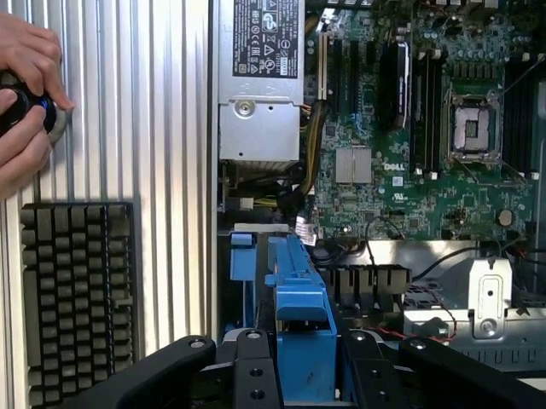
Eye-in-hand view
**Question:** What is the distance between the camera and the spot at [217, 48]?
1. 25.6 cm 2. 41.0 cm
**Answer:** 1

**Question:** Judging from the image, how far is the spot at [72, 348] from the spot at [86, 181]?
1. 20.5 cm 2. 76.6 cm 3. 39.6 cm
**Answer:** 1

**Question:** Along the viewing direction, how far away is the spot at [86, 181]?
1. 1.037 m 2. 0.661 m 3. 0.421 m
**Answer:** 3

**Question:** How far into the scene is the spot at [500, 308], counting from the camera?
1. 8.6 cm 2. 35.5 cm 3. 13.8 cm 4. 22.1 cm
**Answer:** 2

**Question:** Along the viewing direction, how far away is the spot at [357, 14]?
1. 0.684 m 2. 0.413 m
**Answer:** 2

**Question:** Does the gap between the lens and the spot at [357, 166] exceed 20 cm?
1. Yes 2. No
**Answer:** 1

